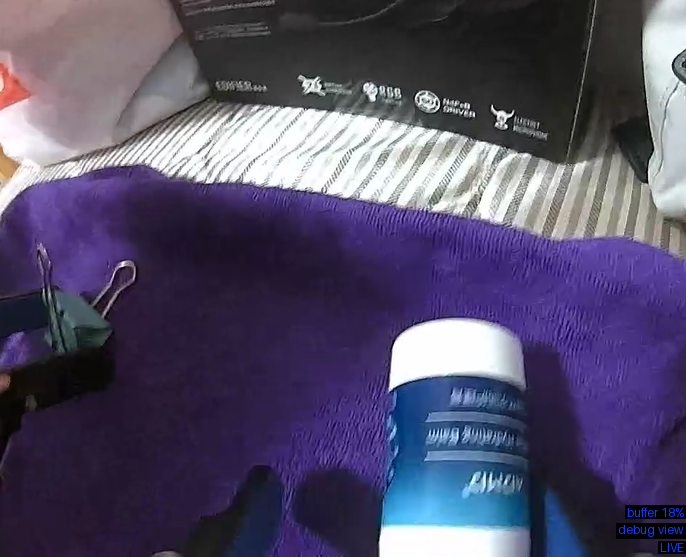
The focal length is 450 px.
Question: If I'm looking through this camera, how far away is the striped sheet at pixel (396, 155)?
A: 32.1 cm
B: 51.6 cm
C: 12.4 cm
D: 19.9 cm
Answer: D: 19.9 cm

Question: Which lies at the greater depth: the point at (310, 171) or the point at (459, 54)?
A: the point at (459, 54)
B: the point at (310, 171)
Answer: B: the point at (310, 171)

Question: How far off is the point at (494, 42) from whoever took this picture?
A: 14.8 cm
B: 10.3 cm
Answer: A: 14.8 cm

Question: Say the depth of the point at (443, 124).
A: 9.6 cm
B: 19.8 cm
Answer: B: 19.8 cm

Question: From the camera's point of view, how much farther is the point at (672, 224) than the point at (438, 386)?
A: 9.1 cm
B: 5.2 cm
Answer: B: 5.2 cm

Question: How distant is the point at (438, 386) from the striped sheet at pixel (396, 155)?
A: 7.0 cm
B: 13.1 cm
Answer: B: 13.1 cm

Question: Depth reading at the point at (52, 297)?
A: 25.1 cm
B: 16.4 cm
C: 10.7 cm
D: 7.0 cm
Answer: B: 16.4 cm

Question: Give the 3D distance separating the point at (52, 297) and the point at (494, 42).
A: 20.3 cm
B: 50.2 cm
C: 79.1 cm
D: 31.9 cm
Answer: A: 20.3 cm

